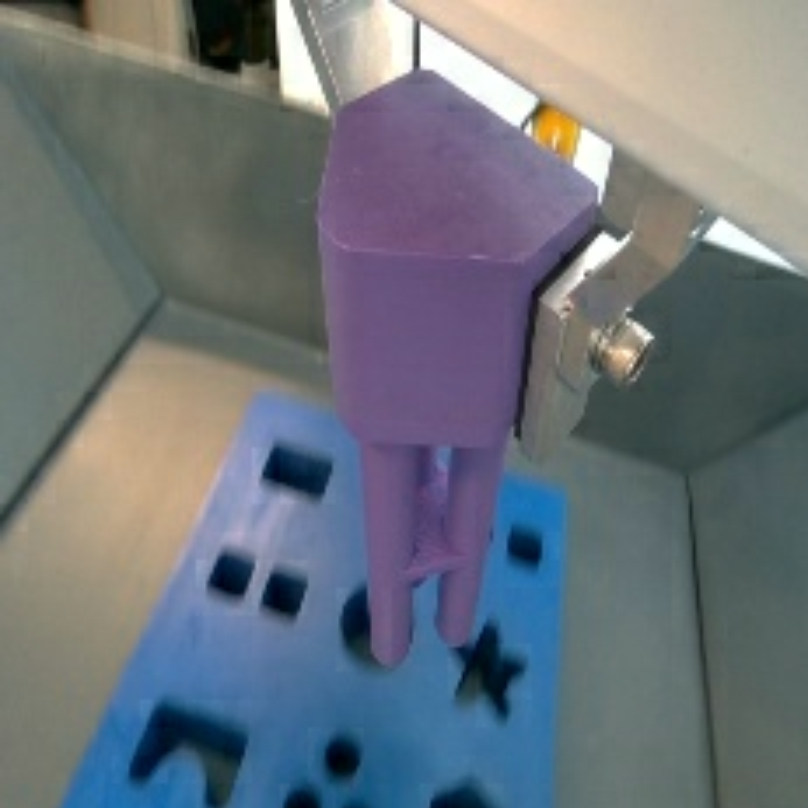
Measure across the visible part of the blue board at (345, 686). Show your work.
True span ≈ 22.6 cm
Edges: (150, 620), (551, 757)
Span in pixels = √((551 - 150)² + (757 - 620)²) = 424 px
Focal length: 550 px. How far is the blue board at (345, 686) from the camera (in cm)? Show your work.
Distance from the camera = focal length · true span / span in pixels = 550 · 22.6 / 424 = 29.3 cm
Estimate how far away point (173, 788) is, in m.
0.260
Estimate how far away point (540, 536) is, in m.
0.365
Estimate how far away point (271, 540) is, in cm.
33.4
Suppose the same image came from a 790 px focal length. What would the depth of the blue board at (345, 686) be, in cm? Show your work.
Distance from the camera = focal length · true span / span in pixels = 790 · 22.6 / 424 = 42.1 cm
